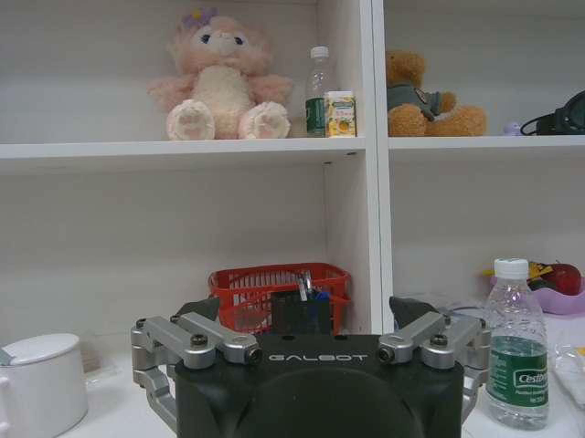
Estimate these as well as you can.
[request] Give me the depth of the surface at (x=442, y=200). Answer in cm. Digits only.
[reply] 84
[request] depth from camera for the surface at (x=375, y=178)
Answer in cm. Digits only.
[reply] 56
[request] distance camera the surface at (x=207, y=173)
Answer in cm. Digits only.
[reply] 74
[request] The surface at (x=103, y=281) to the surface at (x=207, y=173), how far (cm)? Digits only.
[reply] 30
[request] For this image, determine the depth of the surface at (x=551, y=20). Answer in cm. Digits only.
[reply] 87
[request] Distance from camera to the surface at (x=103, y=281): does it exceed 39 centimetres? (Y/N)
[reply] Y
